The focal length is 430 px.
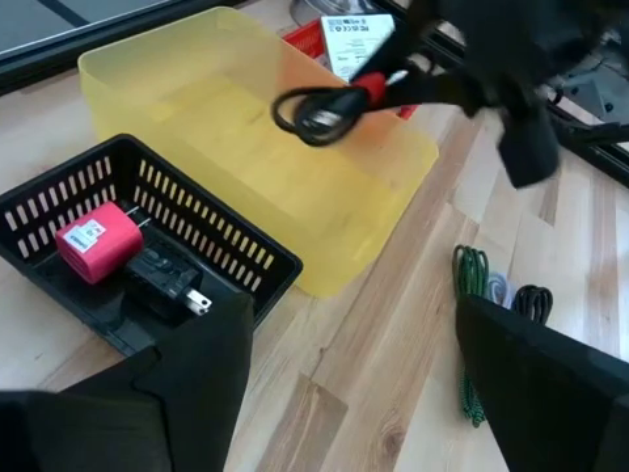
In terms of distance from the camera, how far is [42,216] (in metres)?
0.258

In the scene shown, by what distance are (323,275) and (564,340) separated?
23.0 centimetres

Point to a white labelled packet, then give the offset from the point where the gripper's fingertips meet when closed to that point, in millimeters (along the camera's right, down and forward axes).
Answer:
(357,42), offset (36, -234, 362)

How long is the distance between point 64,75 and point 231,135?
152mm

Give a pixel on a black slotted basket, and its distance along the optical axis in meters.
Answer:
[180,236], 0.312 meters

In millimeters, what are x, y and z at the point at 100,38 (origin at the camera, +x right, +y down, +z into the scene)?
(-200, -184, 396)

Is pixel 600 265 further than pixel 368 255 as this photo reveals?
Yes

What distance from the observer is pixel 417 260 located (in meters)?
0.394

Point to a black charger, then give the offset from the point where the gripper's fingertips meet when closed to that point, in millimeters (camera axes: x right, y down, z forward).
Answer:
(171, 279), offset (-100, 7, 153)

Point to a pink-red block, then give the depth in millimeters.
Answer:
[98,241], 259 millimeters

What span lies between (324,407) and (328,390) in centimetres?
1.2

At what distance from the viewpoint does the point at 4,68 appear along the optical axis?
1.095 ft

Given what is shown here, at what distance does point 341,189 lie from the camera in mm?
415

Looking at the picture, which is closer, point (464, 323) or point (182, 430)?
point (182, 430)

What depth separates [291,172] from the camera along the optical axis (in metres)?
0.405

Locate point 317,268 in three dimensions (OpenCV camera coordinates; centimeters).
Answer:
(0.2, 2.3, 30.0)

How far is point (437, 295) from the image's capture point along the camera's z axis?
376 mm

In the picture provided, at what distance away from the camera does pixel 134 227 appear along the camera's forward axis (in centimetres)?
27.3

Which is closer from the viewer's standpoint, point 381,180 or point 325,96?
point 325,96

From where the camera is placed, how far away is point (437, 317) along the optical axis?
0.361 m

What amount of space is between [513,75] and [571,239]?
38.9 centimetres
